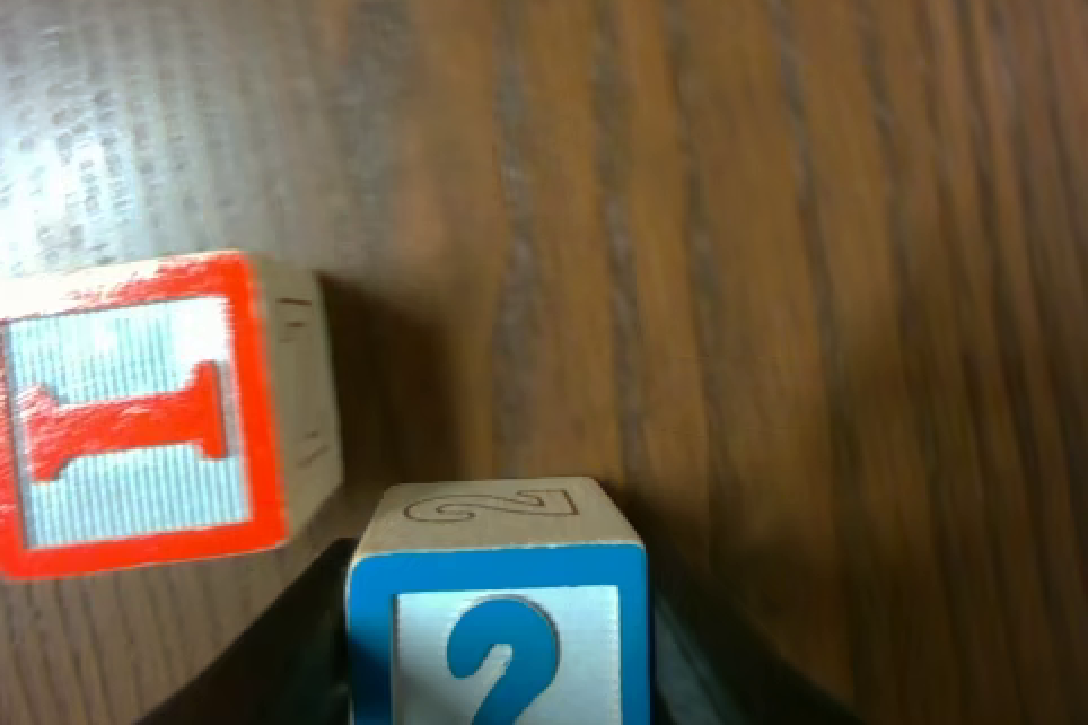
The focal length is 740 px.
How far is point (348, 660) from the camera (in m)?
0.080
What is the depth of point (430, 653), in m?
0.074
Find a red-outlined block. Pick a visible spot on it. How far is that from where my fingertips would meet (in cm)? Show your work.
Where the fingertips would meet: at (484, 593), depth ≈ 9.5 cm
Red-outlined block: at (32, 432), depth ≈ 7.1 cm
Forward = object depth - fingertip depth = 7.1 - 9.5 = -2.4 cm
Right of the fingertips ≈ -4.4 cm
Down from the fingertips ≈ -2.4 cm
Straight-line distance = sqrt(forward^2 + right^2 + down^2) = sqrt((-2.4)^2 + (-4.4)^2 + (-2.4)^2) = 5.6 cm
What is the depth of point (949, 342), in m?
0.102
